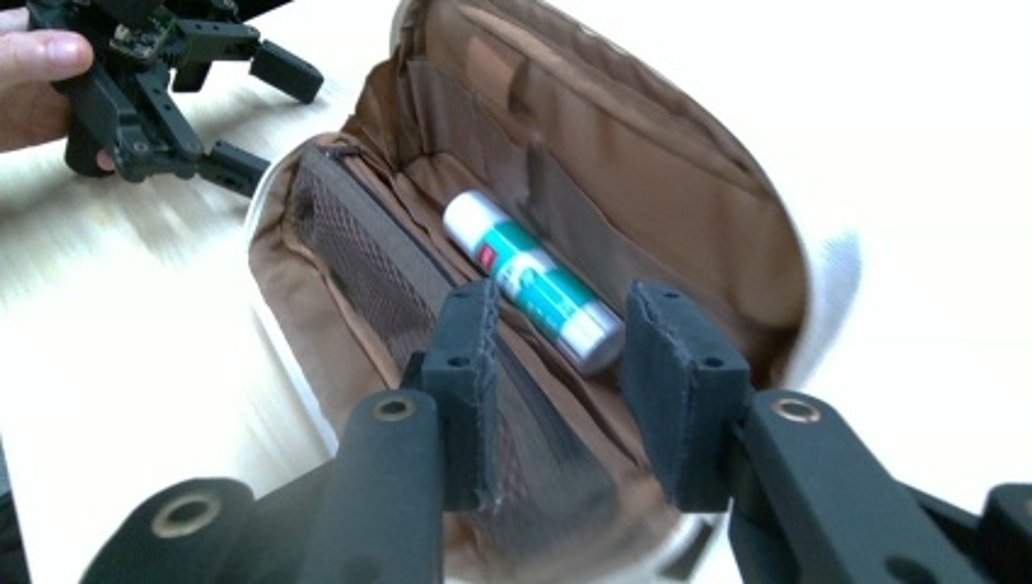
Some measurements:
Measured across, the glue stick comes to 2.2 cm.
